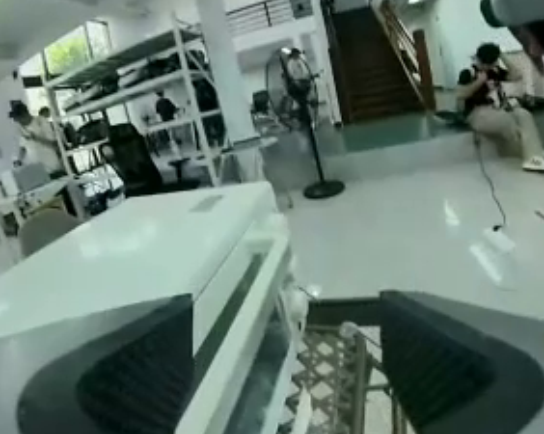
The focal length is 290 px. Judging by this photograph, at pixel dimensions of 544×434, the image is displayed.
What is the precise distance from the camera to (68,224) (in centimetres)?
133.7

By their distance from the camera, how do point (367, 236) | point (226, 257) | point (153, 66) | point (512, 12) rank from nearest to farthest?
point (512, 12)
point (226, 257)
point (367, 236)
point (153, 66)

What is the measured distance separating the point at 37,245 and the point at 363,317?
1444mm

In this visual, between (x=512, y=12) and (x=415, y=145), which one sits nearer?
(x=512, y=12)

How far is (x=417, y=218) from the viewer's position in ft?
6.10

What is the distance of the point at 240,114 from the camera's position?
9.119 ft

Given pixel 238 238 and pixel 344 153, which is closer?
pixel 238 238

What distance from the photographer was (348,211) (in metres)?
2.28

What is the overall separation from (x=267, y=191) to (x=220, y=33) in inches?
109.28

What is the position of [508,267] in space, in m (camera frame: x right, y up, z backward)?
(1.116, -0.292, -1.176)

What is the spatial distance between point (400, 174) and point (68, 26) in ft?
14.37

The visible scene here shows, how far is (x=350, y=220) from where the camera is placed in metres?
2.13

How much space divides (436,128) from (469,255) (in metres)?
1.94

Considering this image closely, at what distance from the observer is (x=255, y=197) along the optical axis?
34.7 cm

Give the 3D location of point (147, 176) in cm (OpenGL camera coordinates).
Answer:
(-112.9, 33.8, -250.8)

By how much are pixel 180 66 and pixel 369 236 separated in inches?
84.24

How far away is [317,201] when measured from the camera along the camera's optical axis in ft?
8.66

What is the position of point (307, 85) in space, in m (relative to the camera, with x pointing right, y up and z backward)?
(0.325, 1.192, -2.441)

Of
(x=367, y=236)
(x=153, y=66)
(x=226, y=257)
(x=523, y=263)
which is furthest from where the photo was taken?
(x=153, y=66)

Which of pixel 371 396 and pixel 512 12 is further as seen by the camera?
pixel 371 396

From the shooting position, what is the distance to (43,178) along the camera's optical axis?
2.63m

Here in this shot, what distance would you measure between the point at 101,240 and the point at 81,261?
4.9 cm

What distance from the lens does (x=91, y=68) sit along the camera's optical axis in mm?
2520
